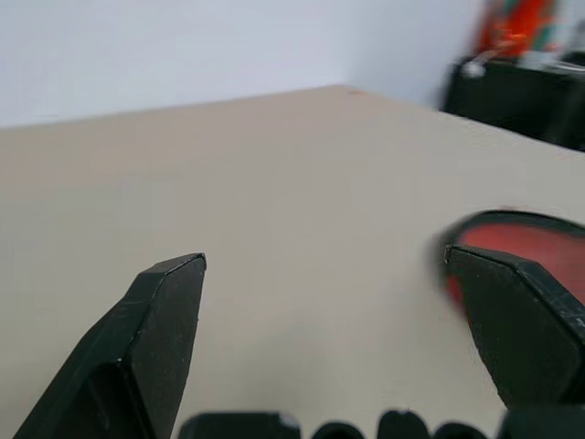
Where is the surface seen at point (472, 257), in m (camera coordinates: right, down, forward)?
(0.045, 0.008, 0.091)

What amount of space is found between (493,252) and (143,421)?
0.276ft

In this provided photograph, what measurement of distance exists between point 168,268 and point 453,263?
76 mm

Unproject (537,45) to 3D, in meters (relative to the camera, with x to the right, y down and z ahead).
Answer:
(0.680, -0.502, 0.987)

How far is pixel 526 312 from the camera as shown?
0.07 meters

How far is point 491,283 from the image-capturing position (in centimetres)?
8.3

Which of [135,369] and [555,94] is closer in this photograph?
[135,369]

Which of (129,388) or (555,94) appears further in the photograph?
(555,94)

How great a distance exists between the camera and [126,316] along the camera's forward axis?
0.214ft

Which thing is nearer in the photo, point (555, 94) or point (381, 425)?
point (381, 425)

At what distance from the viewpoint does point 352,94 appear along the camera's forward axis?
2.515 ft

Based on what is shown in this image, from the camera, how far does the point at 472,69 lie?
42.44 inches

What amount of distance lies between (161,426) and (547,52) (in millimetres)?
1340

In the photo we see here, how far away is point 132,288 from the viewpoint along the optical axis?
7.3 centimetres

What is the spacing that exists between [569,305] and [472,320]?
1.10 inches

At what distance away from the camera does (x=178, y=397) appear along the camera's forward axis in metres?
0.08

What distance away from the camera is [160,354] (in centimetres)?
6.9

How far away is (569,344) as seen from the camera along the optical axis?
0.202 feet

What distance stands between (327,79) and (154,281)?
77.2 cm

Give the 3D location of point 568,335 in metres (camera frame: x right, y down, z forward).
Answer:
(0.047, 0.019, 0.062)

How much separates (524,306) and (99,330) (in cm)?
8.1
